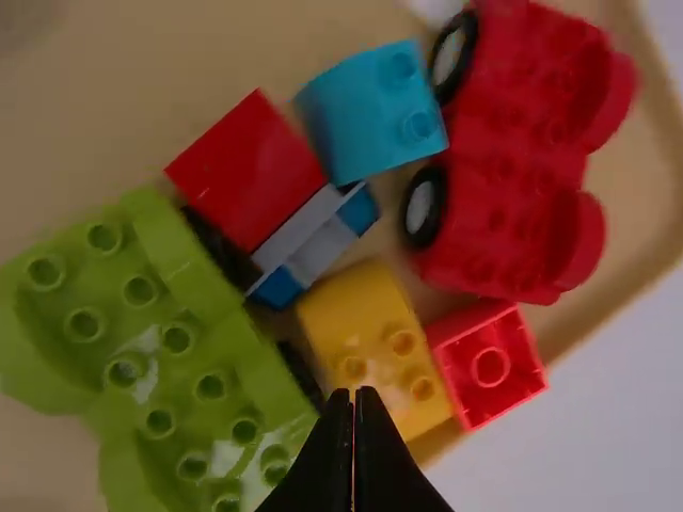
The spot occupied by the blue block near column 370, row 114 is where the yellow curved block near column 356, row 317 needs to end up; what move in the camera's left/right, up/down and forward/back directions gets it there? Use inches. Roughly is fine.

right by 0 / up by 2 / back by 1

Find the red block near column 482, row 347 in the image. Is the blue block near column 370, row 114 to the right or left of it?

left

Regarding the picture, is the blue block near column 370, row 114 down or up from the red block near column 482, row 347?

up

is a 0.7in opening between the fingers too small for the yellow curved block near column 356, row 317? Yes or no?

yes

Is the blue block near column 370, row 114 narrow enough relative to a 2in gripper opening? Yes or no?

yes

